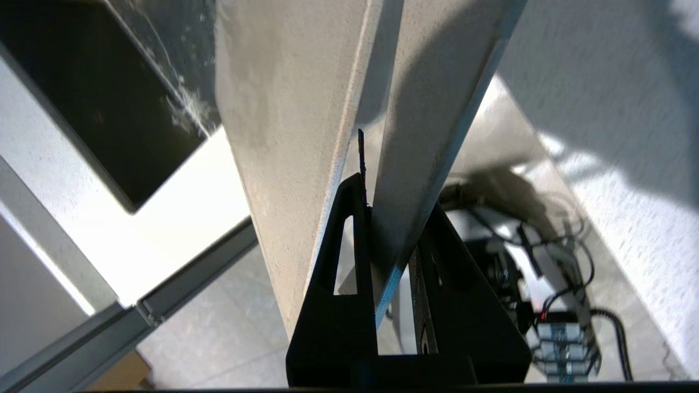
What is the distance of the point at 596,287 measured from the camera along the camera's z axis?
920 mm

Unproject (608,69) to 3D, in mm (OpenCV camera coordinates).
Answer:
(178, -89, 246)

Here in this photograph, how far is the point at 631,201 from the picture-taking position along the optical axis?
0.267 meters

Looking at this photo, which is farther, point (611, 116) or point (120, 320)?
point (120, 320)

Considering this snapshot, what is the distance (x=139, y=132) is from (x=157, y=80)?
0.397 feet

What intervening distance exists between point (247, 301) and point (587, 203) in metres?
1.628

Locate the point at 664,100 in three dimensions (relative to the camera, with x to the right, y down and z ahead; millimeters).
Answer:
(213, -66, 241)

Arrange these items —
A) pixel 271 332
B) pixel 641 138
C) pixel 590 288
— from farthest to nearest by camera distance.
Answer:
pixel 271 332, pixel 590 288, pixel 641 138

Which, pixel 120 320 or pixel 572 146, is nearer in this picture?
pixel 572 146

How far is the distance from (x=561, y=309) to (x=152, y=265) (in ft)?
3.059

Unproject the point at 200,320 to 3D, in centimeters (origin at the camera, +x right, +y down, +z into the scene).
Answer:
(-79.9, 64.5, 185.3)

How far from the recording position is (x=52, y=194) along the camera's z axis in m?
0.540

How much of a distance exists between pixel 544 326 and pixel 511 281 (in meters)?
0.136

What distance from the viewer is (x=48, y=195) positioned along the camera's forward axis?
1.786ft

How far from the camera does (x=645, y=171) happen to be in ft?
0.845

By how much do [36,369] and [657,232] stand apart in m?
0.777

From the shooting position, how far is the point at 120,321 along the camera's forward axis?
62.3 cm

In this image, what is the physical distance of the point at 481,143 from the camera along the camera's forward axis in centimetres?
102.5

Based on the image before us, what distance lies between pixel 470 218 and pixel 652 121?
2.346 ft

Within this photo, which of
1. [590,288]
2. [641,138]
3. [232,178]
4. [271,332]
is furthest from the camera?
[271,332]

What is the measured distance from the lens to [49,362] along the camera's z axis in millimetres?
535

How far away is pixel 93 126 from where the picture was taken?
577mm

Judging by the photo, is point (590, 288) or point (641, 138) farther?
point (590, 288)
